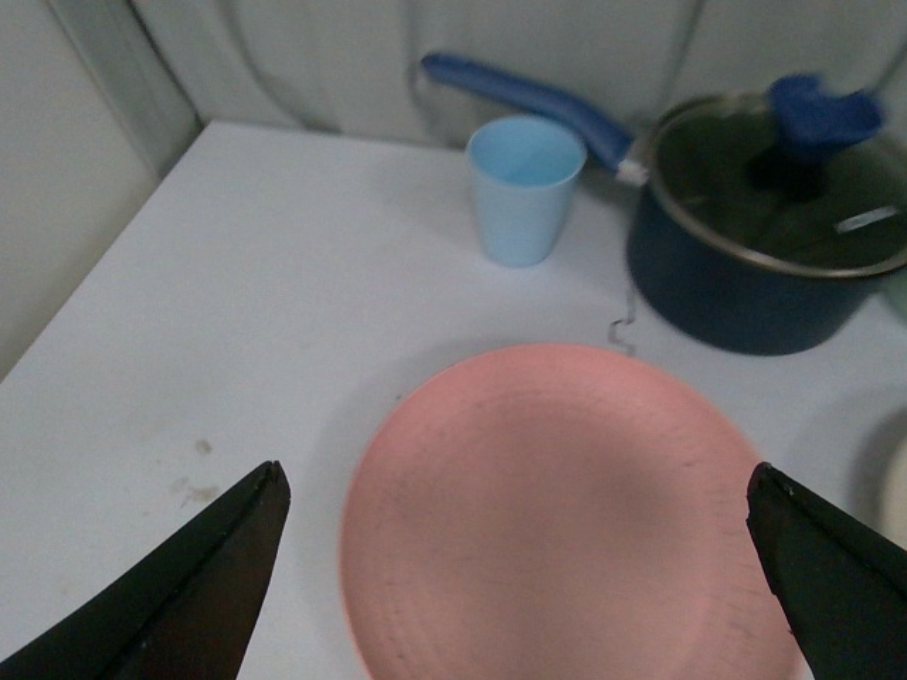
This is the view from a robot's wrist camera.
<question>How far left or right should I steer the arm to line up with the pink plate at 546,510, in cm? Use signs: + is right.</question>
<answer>+4.2</answer>
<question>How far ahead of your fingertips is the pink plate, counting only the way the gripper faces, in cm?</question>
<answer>14.6</answer>
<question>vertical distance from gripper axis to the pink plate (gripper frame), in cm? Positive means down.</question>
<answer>+16.3</answer>
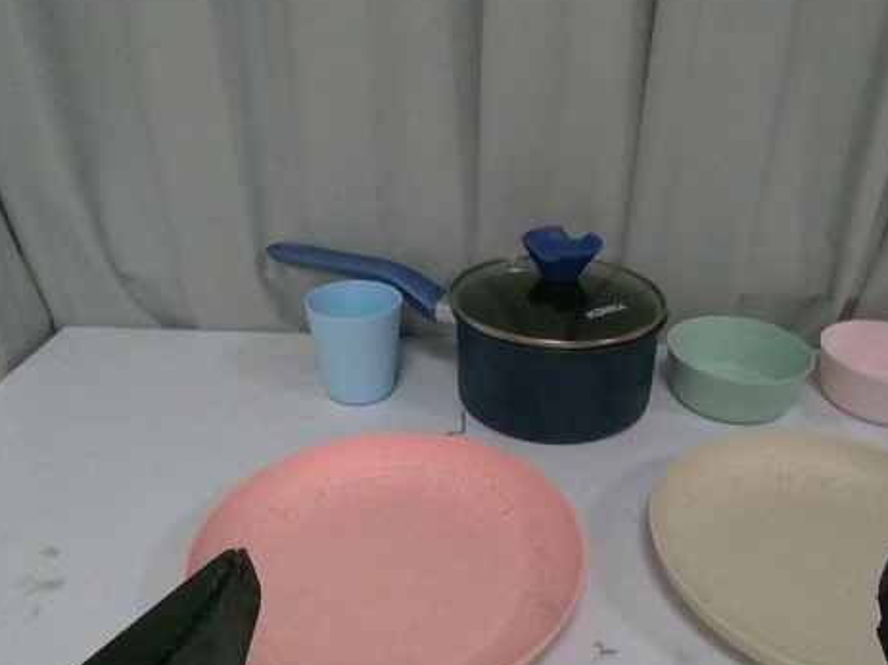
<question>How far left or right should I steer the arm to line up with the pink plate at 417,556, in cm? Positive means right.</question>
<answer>-4.9</answer>
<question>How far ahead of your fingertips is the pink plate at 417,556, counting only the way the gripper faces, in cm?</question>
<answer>27.9</answer>
